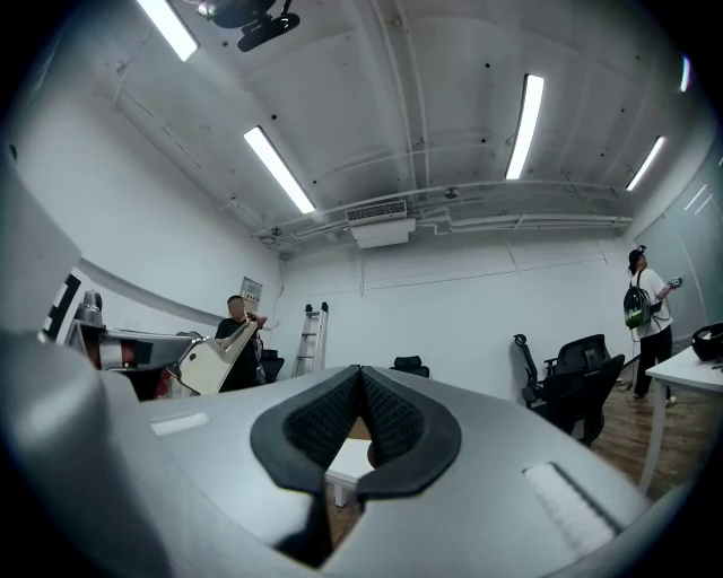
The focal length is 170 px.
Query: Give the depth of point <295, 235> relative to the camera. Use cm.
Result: 1129.3 centimeters.
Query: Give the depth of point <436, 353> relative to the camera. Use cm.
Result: 817.2 centimeters.
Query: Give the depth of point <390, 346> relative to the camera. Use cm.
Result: 909.6 centimeters.
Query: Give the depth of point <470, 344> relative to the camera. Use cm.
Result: 774.9 centimeters.
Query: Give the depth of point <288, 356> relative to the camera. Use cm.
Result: 1071.5 centimeters.
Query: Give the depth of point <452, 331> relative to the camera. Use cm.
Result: 833.1 centimeters.
